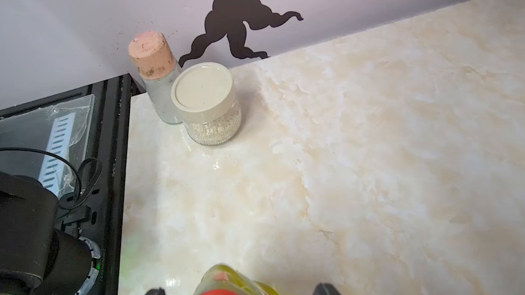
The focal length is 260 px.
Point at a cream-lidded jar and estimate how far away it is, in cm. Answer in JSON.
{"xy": [204, 91], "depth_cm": 31.6}
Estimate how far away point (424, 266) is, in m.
0.246
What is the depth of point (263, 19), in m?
0.447
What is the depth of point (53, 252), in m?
0.225
